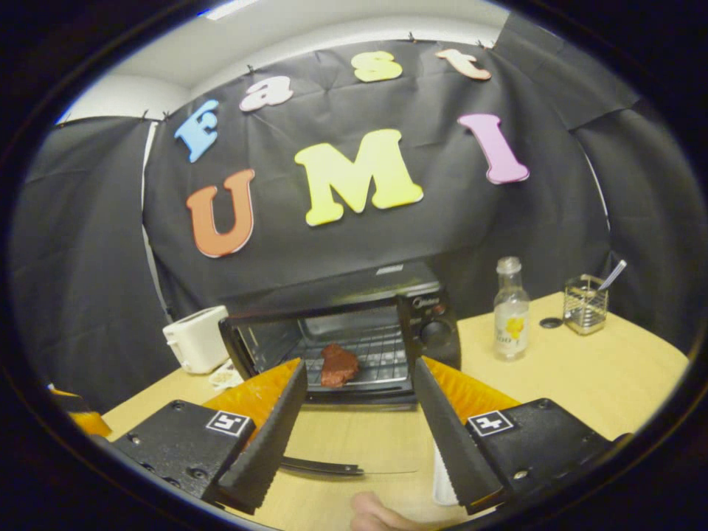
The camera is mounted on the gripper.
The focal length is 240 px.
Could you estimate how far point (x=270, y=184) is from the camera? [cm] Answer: 68.1 centimetres
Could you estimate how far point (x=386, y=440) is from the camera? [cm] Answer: 22.3 centimetres
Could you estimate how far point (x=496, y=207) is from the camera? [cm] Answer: 60.0 centimetres
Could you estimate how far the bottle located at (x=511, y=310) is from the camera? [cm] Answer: 31.3 centimetres
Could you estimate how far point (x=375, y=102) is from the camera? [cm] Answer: 62.3 centimetres
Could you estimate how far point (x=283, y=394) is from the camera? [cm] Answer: 9.8 centimetres
